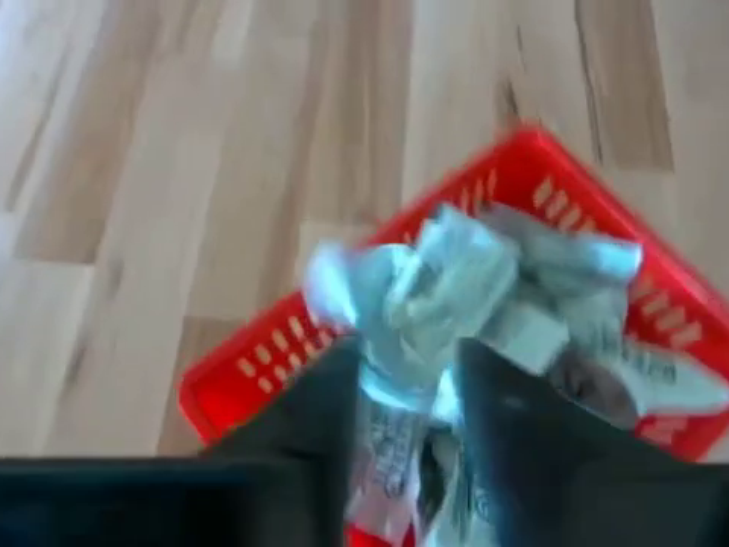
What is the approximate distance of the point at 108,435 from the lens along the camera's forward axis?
0.19m

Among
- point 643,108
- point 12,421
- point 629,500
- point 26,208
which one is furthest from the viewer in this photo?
point 643,108

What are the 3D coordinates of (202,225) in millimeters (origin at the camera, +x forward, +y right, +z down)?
(221, -72, -21)

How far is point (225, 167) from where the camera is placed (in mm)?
231

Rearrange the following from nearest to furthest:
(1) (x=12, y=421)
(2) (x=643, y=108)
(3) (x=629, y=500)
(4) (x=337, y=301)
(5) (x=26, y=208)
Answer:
(3) (x=629, y=500) → (4) (x=337, y=301) → (1) (x=12, y=421) → (5) (x=26, y=208) → (2) (x=643, y=108)

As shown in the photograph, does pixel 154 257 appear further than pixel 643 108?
No

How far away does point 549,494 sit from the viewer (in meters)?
0.07

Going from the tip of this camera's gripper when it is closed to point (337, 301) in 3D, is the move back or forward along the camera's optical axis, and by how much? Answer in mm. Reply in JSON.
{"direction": "forward", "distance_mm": 36}

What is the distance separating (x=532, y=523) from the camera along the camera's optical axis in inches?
2.76

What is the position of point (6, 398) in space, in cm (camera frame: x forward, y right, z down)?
(19.5, -14.2, 5.0)

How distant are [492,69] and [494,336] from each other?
16.5cm

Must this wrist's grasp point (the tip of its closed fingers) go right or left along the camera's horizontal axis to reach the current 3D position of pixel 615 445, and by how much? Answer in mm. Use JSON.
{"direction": "right", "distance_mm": 20}

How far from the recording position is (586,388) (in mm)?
152

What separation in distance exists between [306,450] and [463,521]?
0.10 m

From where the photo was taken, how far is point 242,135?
0.777ft

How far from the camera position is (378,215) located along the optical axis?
0.22 m

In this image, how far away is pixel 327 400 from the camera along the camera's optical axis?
7.5 centimetres

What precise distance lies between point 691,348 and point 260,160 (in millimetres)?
190

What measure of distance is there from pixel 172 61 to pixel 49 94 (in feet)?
0.20

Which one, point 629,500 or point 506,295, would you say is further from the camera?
point 506,295

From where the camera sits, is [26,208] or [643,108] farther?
[643,108]

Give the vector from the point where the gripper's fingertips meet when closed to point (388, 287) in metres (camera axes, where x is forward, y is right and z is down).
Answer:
(0.039, -0.005, -0.016)

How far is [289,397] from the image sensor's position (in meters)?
0.07

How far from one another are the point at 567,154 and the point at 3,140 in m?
0.25

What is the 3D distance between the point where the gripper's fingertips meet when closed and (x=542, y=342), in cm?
5.7

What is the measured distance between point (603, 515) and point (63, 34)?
31.5 centimetres

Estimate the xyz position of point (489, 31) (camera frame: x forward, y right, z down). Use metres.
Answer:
(0.262, 0.067, -0.130)
